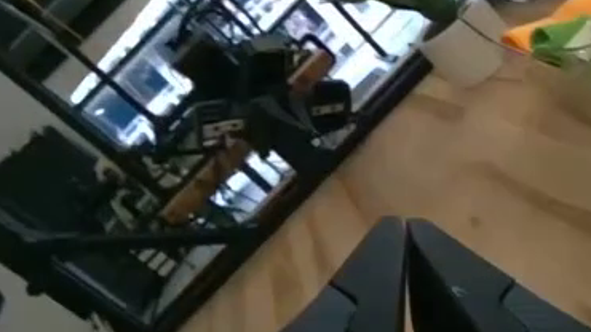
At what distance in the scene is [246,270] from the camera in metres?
0.724

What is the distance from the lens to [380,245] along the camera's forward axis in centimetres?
8.8

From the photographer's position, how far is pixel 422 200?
481mm

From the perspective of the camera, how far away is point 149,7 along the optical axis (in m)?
3.543

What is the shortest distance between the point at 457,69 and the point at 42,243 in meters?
0.591

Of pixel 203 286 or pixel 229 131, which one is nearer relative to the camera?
pixel 229 131

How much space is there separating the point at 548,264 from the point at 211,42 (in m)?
0.427

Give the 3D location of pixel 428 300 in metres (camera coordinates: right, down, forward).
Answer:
(0.022, 0.023, 0.085)

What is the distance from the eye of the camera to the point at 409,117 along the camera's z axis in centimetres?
66.3

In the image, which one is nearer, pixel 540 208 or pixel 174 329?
pixel 540 208

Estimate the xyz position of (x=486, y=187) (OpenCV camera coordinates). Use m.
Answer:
(0.157, 0.018, 0.412)

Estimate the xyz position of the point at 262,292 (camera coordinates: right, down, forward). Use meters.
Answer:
(-0.036, 0.149, 0.623)

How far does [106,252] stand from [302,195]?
0.293m

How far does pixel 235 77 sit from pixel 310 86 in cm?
8.5

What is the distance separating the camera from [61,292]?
0.764m

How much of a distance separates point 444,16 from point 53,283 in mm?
627

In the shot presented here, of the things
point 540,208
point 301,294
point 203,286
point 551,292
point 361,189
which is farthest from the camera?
point 203,286

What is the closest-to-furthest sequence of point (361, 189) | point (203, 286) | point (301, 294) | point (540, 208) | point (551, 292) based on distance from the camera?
point (551, 292) < point (540, 208) < point (301, 294) < point (361, 189) < point (203, 286)

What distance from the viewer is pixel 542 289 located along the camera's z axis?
29.6cm

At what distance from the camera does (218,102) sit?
1.874 ft

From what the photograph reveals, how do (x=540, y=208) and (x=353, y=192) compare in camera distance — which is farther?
(x=353, y=192)

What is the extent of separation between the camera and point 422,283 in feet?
0.287
